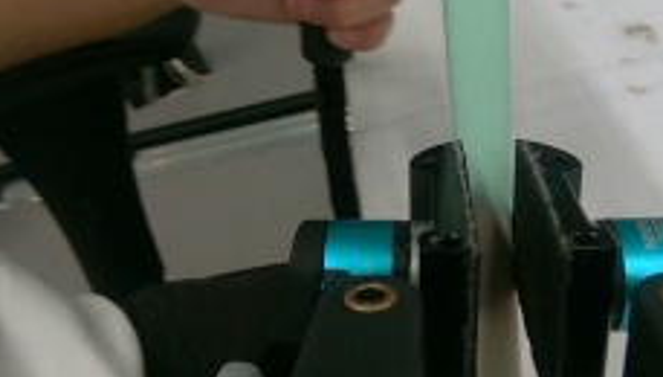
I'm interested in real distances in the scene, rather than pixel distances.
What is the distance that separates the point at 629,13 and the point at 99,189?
37.3 cm

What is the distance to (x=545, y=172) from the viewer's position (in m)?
0.09

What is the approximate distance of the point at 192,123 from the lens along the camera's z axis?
5.058 ft

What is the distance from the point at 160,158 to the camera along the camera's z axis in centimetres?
151.1

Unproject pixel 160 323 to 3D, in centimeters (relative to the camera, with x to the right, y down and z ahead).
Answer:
(-9.5, 7.6, 37.8)

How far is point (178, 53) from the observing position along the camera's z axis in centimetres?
40.4

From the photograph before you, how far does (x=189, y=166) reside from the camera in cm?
145.7

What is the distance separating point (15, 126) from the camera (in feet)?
1.41

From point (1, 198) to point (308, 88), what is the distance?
72.5cm

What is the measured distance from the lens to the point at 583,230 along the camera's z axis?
0.07 metres

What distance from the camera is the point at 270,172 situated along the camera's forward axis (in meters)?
1.37

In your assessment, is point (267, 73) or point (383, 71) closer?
point (383, 71)

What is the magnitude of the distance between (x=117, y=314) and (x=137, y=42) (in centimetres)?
15.9

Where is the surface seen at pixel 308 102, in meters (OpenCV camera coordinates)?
(-0.049, -0.198, 1.473)

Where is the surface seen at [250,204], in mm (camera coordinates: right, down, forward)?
(-158, 31, 1308)

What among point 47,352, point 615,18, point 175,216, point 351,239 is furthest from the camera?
point 175,216

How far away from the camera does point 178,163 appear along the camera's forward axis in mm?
1480

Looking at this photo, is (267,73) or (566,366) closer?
(566,366)

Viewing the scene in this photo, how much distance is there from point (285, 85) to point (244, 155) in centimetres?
24.4

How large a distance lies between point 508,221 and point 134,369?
10.71 inches

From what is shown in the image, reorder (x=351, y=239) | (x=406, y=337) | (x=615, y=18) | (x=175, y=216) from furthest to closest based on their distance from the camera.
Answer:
(x=175, y=216)
(x=615, y=18)
(x=351, y=239)
(x=406, y=337)

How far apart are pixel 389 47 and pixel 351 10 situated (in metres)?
0.12
